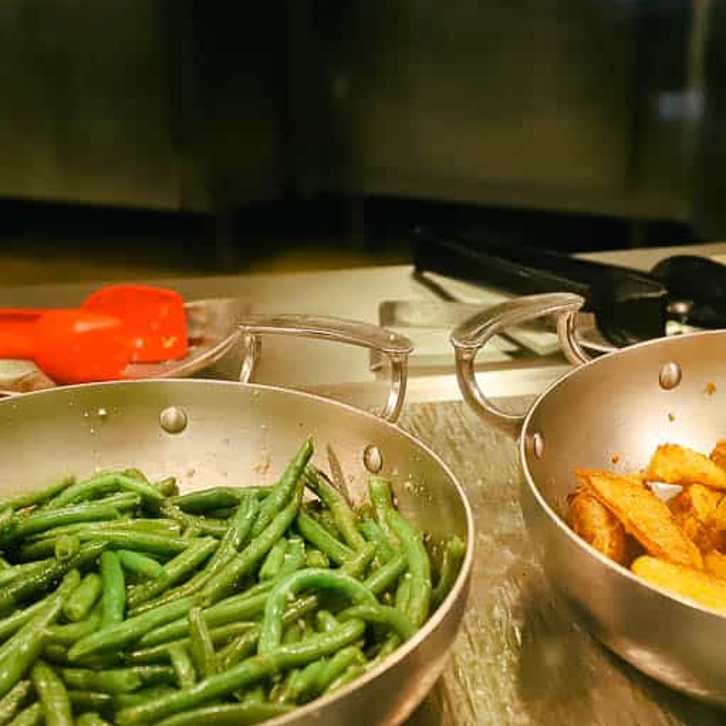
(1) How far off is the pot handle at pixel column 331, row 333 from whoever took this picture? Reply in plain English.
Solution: Looks like 80.2 centimetres.
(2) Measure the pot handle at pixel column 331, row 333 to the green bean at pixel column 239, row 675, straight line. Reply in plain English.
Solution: Roughly 21.5 centimetres.
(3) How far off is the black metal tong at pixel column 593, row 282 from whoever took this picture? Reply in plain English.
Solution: About 99.5 centimetres.
